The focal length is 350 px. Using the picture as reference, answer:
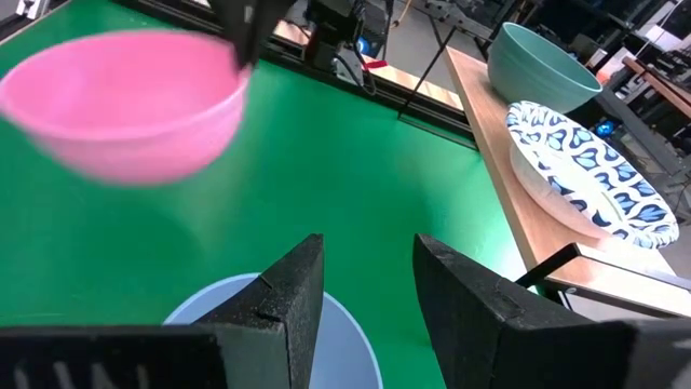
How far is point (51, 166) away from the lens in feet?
1.05

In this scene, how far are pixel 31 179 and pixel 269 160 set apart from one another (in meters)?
0.23

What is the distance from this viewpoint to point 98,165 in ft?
0.64

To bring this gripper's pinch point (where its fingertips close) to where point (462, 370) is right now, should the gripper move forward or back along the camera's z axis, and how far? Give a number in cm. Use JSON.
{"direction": "back", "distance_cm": 3.3}

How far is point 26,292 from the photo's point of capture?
0.25 meters

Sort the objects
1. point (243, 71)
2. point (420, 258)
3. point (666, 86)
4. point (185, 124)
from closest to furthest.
point (420, 258) → point (185, 124) → point (243, 71) → point (666, 86)

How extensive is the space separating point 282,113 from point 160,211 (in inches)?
9.53

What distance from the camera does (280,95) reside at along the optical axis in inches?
21.45

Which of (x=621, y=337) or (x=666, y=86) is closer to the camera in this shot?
(x=621, y=337)

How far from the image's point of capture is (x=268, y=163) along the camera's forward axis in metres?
0.44

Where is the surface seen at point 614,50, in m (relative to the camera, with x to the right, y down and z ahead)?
(2.778, -1.480, 3.582)

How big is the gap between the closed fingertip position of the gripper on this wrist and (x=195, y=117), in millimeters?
149

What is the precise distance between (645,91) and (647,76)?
21.8cm

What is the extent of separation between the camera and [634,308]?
29.8 centimetres

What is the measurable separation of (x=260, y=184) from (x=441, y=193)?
0.28 metres

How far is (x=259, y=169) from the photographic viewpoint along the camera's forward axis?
424 mm

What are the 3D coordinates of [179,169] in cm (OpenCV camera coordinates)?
(-10.4, -1.6, 22.1)

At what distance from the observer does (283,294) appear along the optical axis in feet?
0.22

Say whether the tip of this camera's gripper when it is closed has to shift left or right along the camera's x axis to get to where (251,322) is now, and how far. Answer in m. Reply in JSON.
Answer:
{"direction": "left", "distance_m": 0.026}

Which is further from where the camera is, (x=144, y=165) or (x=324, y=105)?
(x=324, y=105)

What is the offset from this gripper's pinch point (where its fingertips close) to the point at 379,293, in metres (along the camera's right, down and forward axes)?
(0.026, 0.086, 0.264)

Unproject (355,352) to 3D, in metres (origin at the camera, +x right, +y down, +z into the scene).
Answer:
(0.008, 0.114, 0.253)

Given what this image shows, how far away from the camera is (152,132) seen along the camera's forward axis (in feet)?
0.62

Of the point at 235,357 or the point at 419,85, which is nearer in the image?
the point at 235,357

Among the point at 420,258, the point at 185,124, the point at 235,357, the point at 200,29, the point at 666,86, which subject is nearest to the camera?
the point at 235,357

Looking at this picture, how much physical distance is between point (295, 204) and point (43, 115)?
24.1cm

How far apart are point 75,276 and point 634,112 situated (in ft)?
13.24
